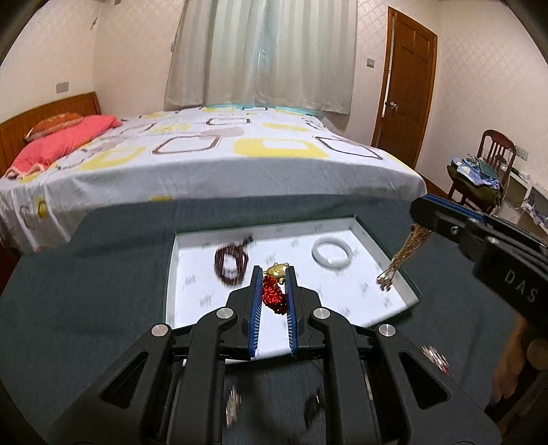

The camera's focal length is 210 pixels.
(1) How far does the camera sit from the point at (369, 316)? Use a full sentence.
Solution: The estimated depth of the point at (369, 316) from the camera is 24.1 centimeters.
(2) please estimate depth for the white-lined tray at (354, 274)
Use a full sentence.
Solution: The white-lined tray at (354, 274) appears at a camera distance of 30.5 centimeters.
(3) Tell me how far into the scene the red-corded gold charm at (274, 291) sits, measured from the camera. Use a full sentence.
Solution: The red-corded gold charm at (274, 291) is at a depth of 11.6 centimeters.
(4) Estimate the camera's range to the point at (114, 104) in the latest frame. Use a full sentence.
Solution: The range from the camera to the point at (114, 104) in the latest frame is 134.0 centimeters.
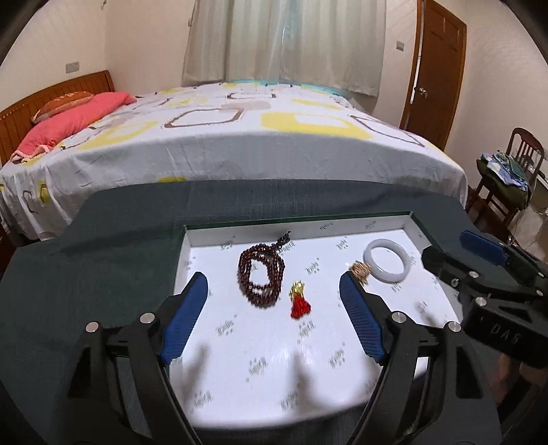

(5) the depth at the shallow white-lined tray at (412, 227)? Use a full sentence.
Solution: Along the camera's viewing axis, the shallow white-lined tray at (412, 227) is 27.6 centimeters out.
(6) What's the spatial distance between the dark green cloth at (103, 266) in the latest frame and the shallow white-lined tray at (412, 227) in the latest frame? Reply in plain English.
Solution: Straight-line distance, the dark green cloth at (103, 266) in the latest frame to the shallow white-lined tray at (412, 227) in the latest frame: 45.2 centimeters.
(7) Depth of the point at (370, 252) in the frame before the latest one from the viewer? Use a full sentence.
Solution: Looking through the camera, the point at (370, 252) in the frame before the latest one is about 34.3 centimeters away.
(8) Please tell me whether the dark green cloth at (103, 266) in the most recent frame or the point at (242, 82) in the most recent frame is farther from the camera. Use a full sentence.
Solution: Comparing the dark green cloth at (103, 266) in the most recent frame with the point at (242, 82) in the most recent frame, the object at greater depth is the point at (242, 82) in the most recent frame.
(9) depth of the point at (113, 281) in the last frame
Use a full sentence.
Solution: The depth of the point at (113, 281) in the last frame is 19.8 centimeters.
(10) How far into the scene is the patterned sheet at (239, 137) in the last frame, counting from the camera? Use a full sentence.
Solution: Relative to the camera, the patterned sheet at (239, 137) in the last frame sits at a depth of 39.2 centimeters.
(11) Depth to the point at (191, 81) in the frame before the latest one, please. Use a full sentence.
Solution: The camera sees the point at (191, 81) in the frame before the latest one at a depth of 138.3 centimeters.
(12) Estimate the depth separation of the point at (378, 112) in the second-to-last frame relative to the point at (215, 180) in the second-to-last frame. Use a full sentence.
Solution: Along the optical axis, the point at (378, 112) in the second-to-last frame is offset behind the point at (215, 180) in the second-to-last frame by 131.4 centimeters.
